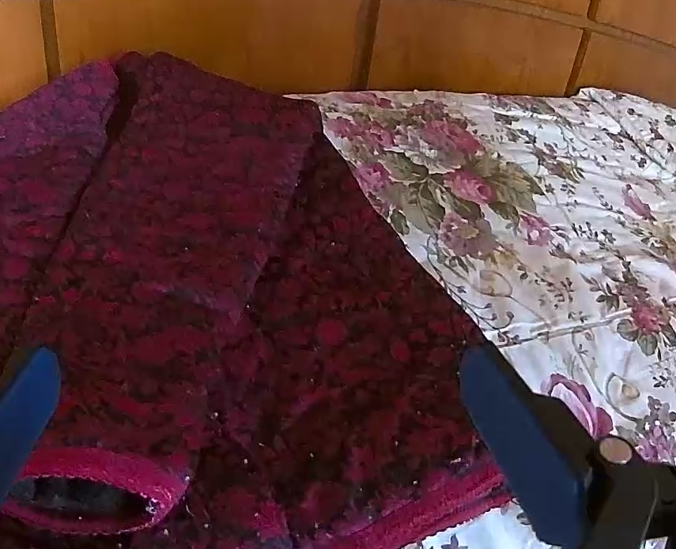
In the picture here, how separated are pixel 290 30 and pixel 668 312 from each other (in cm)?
51.9

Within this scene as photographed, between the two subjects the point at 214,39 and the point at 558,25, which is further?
the point at 558,25

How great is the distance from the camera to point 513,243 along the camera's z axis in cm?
41.4

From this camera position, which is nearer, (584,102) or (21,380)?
(21,380)

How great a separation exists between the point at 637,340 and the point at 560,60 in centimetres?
52.1

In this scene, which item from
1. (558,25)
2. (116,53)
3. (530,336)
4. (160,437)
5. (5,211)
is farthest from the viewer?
(558,25)

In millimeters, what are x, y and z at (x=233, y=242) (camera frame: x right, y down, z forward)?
(-51, -16, 237)

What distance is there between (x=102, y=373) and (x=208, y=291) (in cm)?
6.3

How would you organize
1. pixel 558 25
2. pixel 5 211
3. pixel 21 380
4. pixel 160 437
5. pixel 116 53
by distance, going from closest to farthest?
pixel 21 380 < pixel 160 437 < pixel 5 211 < pixel 116 53 < pixel 558 25

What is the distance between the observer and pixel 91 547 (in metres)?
0.142

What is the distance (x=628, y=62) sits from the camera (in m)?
0.720

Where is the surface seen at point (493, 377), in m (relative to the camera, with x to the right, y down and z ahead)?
(0.034, 0.023, 0.101)

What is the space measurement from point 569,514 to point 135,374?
0.485ft

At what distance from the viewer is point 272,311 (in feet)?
0.764

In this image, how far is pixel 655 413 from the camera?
0.302m

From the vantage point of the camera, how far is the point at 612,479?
68mm

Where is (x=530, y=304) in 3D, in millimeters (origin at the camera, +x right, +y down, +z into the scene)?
(149, 26, 358)

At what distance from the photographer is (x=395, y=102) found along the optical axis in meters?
0.562

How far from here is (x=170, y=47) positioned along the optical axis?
50.2 centimetres

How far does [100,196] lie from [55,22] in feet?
1.185

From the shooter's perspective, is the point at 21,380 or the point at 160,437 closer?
the point at 21,380

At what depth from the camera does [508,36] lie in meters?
0.626

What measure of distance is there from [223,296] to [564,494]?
0.165 m
